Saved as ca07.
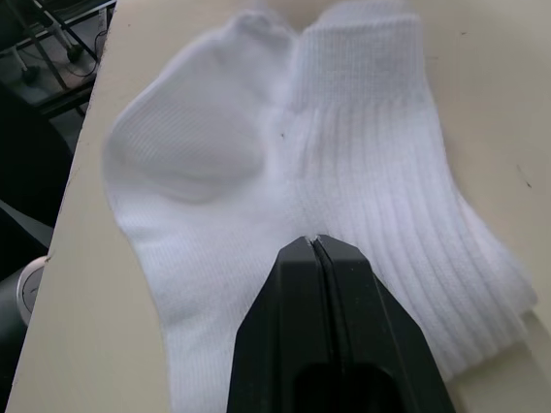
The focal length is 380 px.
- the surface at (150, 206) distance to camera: 120 mm
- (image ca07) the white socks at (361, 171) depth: 107 mm
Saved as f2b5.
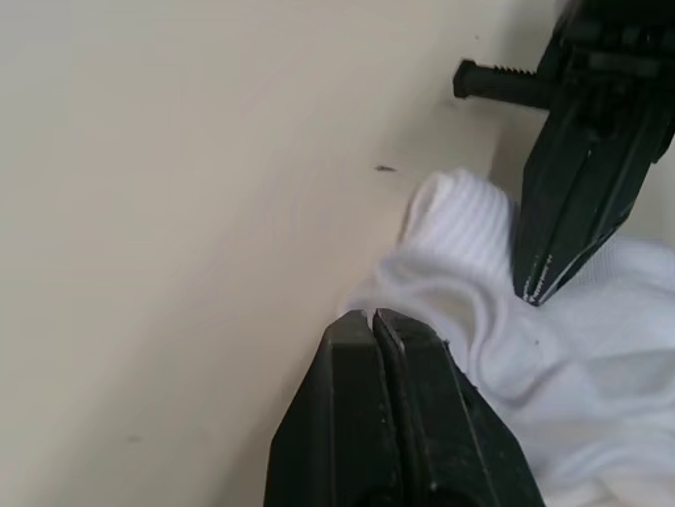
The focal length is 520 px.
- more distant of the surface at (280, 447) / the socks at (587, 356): the socks at (587, 356)
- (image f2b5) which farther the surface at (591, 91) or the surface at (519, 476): the surface at (591, 91)
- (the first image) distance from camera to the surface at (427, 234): 90 mm
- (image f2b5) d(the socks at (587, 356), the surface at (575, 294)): 18 mm
